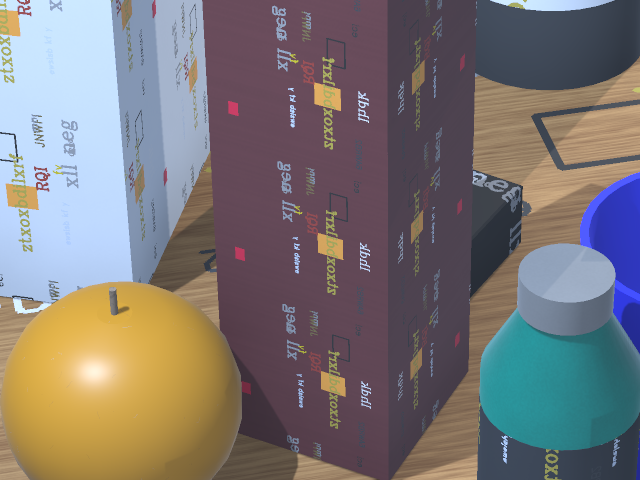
* **the point at (570, 232) rearward offset from the point at (4, 411) (centimeters):** 15.1
* **lens-to-bottle seen at (560, 376) distance (centimeters):** 78.4
* **farther from viewpoint the point at (340, 21) vs the point at (544, 46):** point at (544, 46)
* **the point at (45, 290) z-depth (centimeters):** 97.3
* **which farther the point at (193, 122) or the point at (595, 406):** point at (193, 122)
* **real distance the point at (570, 232) to the bottle seen at (560, 376) (centimeters):** 23.0
* **Euclidean distance the point at (595, 406) to the point at (45, 290) (centimeters):** 26.9
